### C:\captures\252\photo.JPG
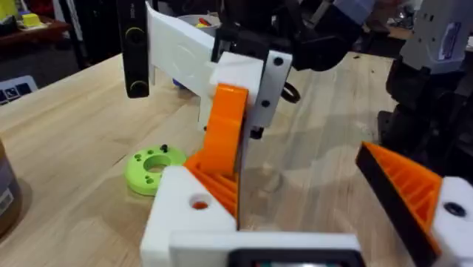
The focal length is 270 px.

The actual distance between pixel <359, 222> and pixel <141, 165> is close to 12 in.
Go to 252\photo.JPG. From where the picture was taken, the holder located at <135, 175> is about 14 in away.
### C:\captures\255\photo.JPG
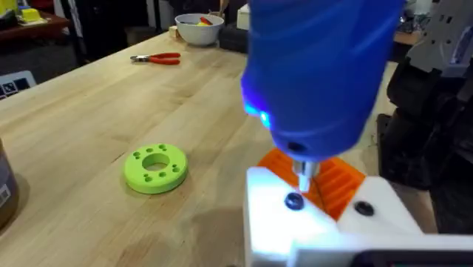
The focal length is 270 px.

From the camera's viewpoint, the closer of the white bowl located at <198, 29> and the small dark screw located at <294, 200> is the small dark screw.
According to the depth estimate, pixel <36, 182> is 14 in from the camera.
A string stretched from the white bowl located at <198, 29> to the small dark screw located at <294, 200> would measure 30 in.
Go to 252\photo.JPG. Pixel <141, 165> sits 15 in from the camera.
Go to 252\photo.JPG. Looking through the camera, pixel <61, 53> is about 122 in away.
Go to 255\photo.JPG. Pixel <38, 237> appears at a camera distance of 12 in.
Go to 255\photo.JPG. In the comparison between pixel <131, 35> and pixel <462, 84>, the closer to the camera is pixel <462, 84>.
